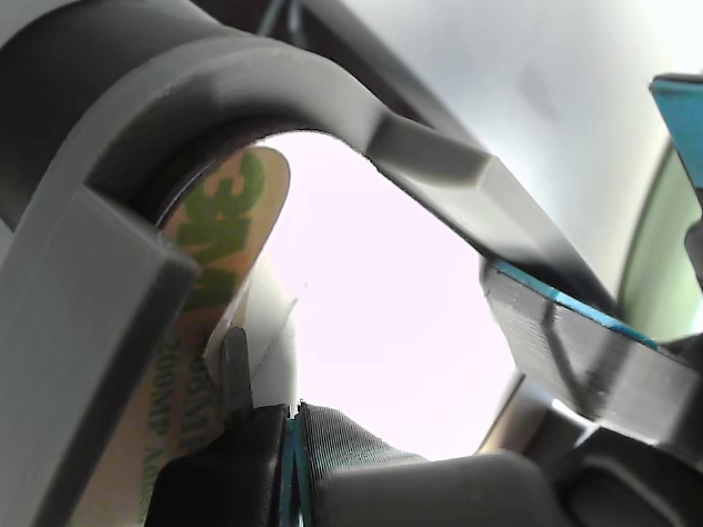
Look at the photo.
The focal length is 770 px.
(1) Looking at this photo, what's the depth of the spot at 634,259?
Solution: 58.4 centimeters.
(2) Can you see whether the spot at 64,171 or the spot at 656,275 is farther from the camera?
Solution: The spot at 656,275.
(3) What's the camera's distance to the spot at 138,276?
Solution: 7.9 centimeters.
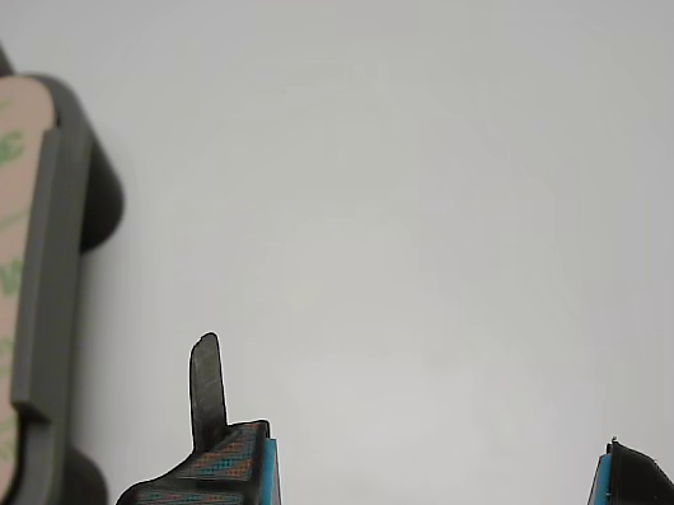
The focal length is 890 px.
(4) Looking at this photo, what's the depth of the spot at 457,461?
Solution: 26.6 centimeters.
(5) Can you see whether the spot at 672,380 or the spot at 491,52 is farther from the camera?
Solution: The spot at 491,52.
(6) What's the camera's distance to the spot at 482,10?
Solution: 36.0 centimeters.
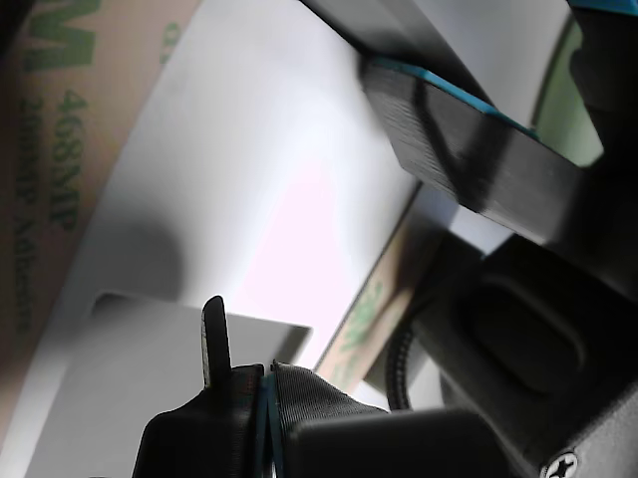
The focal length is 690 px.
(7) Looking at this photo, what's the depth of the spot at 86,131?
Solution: 10.0 centimeters.
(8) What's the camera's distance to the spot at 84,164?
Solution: 10.3 centimeters.
